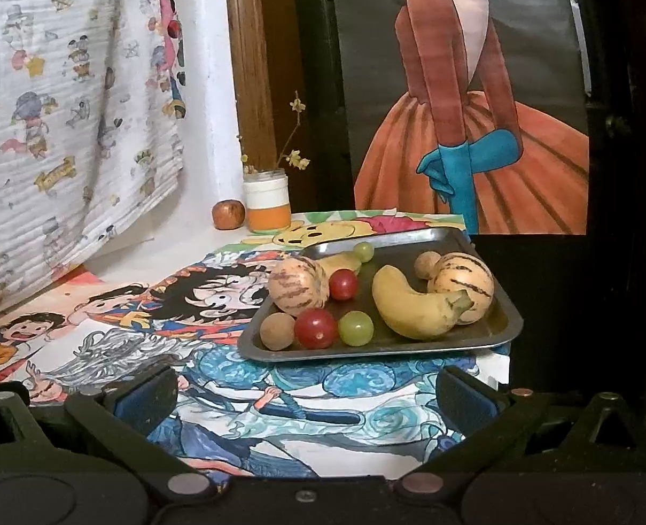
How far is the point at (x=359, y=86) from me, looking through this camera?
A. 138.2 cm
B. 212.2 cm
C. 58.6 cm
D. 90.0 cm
D
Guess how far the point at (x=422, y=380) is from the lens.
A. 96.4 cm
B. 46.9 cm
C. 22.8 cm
C
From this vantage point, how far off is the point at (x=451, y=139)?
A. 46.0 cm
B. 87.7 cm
B
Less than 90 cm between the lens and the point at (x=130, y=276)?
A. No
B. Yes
B
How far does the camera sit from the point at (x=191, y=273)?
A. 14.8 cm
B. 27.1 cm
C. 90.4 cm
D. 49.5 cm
D
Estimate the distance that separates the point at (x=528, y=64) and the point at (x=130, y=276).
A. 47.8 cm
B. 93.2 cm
B
